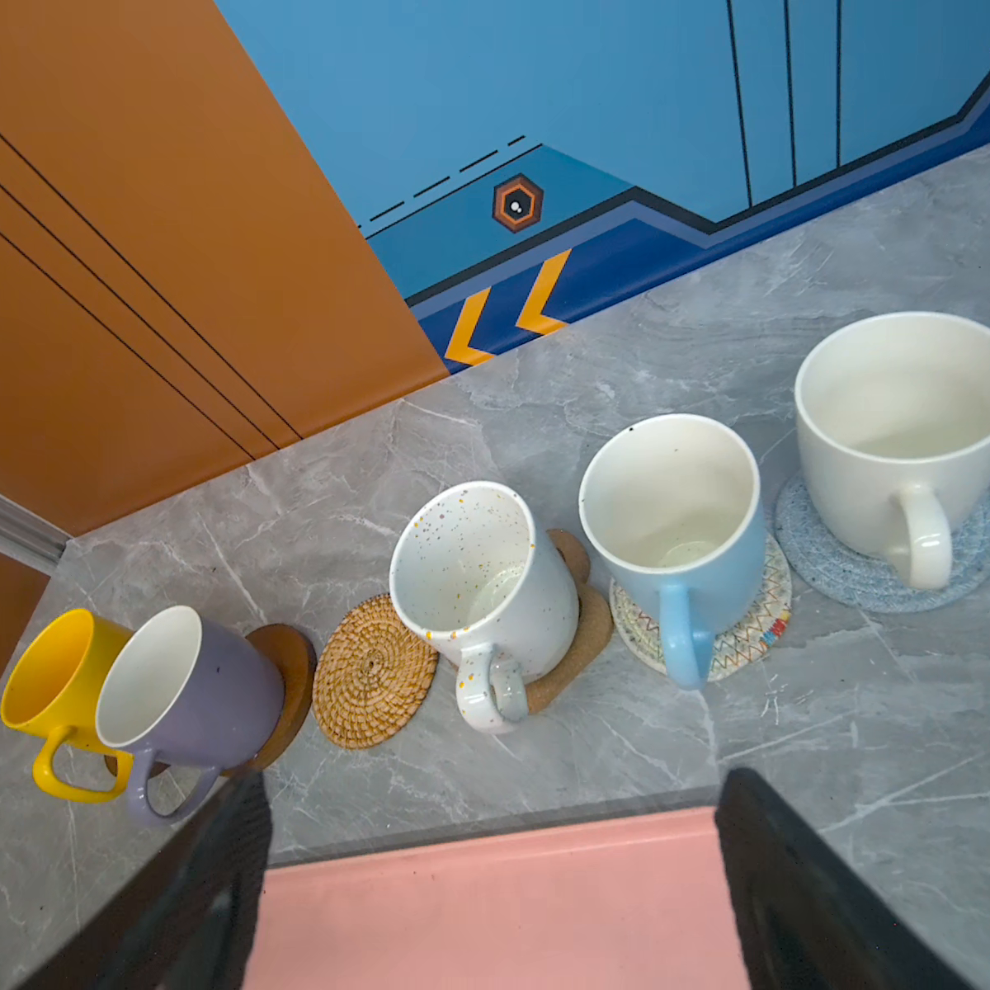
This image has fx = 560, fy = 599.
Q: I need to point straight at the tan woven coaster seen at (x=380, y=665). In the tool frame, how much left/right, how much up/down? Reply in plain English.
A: In gripper coordinates, pointing the fingers straight at the tan woven coaster seen at (x=380, y=665) calls for a shift of 9 centimetres to the left and 21 centimetres down.
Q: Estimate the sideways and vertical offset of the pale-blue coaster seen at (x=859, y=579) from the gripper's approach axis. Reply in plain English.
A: The gripper should go 20 centimetres to the right and 9 centimetres down.
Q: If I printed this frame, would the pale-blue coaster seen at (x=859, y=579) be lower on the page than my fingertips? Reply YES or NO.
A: NO.
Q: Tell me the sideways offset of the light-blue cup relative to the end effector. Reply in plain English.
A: Roughly 10 centimetres to the right.
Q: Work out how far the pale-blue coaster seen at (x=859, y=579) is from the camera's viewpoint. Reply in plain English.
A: 30 centimetres.
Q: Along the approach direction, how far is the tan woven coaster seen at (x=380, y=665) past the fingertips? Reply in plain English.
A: Approximately 25 centimetres.
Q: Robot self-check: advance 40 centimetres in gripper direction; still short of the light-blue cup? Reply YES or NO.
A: NO
